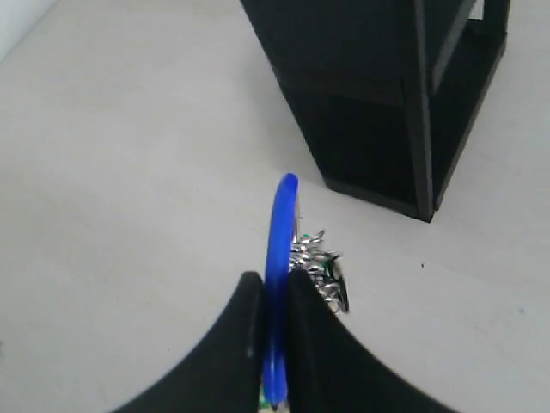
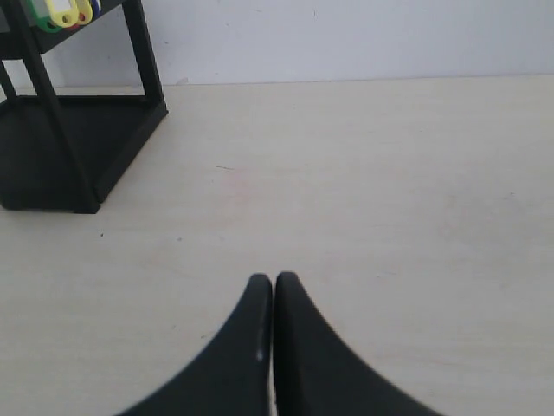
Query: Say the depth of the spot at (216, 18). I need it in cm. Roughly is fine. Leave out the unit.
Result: 62
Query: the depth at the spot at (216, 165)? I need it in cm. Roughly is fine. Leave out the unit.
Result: 49
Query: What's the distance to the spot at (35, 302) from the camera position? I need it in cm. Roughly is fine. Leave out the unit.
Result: 34
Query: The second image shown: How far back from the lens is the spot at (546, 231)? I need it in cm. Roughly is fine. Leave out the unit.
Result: 37
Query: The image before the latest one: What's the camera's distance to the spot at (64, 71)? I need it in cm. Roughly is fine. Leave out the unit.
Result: 73
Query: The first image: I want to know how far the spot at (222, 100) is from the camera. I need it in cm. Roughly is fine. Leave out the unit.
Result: 56
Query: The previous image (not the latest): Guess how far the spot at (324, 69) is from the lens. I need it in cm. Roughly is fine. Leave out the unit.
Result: 28
